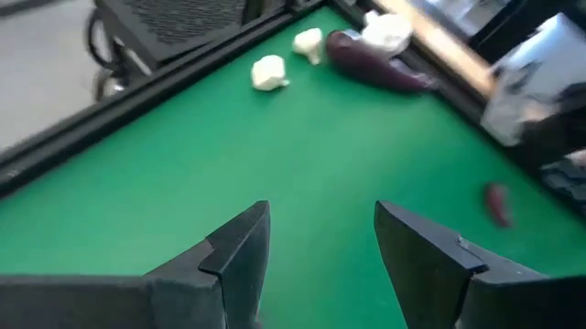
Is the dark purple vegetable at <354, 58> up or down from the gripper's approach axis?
Up

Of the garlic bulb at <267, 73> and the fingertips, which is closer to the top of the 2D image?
The garlic bulb at <267, 73>

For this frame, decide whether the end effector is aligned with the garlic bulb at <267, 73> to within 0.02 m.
No

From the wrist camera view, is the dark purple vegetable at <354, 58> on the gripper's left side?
No

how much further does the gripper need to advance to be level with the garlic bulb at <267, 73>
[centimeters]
21.9 cm

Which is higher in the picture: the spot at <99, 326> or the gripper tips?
The gripper tips

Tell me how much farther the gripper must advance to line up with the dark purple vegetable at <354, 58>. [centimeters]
28.0 cm

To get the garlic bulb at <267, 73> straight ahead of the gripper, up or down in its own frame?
Up

